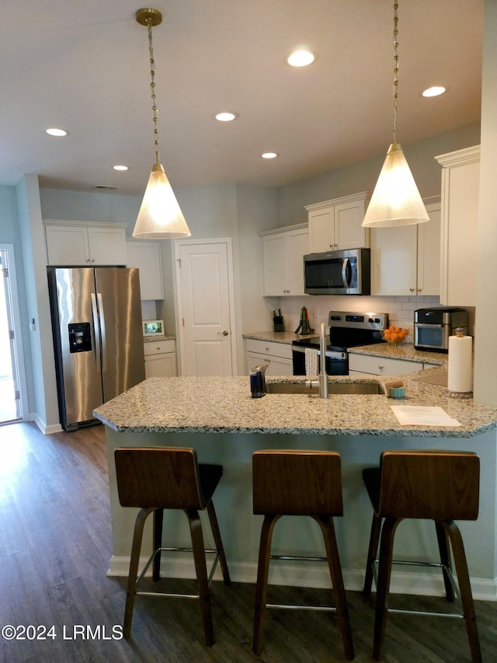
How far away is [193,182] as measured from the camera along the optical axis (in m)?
4.96

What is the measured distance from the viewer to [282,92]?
8.89 feet

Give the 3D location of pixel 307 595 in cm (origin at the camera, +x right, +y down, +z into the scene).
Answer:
(29, 129, 211)

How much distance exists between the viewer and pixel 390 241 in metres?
3.88

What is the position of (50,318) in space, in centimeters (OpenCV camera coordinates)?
(-211, -14, 462)

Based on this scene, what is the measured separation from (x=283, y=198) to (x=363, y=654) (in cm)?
471

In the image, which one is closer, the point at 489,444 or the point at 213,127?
the point at 489,444

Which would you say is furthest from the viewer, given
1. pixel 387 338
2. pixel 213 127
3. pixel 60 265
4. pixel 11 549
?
pixel 60 265

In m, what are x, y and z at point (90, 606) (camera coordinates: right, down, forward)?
(-0.77, 1.34, 2.11)

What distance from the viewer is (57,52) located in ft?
7.14

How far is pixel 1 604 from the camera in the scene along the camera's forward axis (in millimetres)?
2152

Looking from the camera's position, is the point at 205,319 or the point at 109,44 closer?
the point at 109,44

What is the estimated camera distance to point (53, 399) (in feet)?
15.4

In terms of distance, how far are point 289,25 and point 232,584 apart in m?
2.74

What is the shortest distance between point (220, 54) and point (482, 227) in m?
1.58

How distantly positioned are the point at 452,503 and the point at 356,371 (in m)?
2.30

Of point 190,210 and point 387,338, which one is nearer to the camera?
point 387,338

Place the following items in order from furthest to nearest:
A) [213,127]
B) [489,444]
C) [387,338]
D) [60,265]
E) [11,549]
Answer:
[60,265], [387,338], [213,127], [11,549], [489,444]

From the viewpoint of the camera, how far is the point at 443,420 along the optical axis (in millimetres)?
1803

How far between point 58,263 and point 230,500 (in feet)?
12.0

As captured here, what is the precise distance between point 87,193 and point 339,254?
3175 mm

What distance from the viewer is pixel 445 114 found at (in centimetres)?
321

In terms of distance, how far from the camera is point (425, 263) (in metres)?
3.63
